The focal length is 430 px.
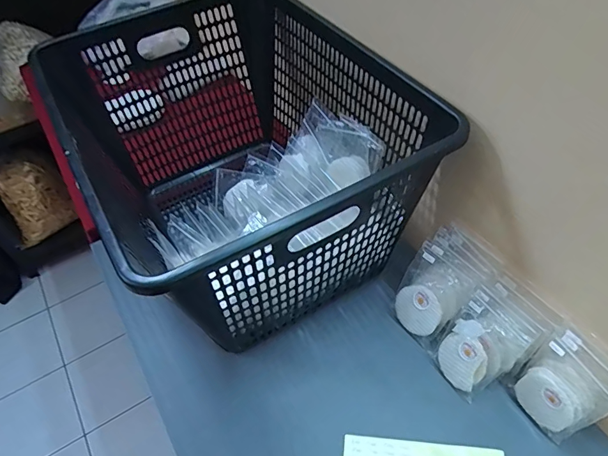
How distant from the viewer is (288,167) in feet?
2.603

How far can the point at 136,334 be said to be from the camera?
179.2 centimetres

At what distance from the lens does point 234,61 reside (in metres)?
0.878

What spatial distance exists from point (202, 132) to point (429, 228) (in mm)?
526

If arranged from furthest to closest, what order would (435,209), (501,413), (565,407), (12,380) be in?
1. (12,380)
2. (435,209)
3. (501,413)
4. (565,407)

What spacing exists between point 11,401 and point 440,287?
1.815m

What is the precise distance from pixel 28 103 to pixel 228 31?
1.168 meters

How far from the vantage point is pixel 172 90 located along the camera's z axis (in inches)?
34.08

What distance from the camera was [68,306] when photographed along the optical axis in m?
1.978

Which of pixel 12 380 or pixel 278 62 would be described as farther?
pixel 12 380

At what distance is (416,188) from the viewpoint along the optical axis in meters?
0.560

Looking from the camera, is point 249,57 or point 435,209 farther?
point 249,57

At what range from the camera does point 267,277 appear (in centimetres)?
50.7

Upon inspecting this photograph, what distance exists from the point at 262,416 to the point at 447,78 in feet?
2.725

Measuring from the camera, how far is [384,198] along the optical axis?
516 millimetres

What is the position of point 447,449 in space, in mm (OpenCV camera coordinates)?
(190, 294, 552)

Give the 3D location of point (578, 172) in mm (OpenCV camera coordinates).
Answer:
(569, -113, 899)

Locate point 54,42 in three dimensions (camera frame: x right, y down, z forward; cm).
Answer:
(-41.6, -30.8, 75.4)

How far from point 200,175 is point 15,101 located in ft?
3.602

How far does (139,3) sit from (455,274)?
1.220 meters

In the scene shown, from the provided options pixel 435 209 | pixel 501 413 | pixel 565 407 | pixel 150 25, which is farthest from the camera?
pixel 150 25

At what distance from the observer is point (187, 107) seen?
2.963 ft
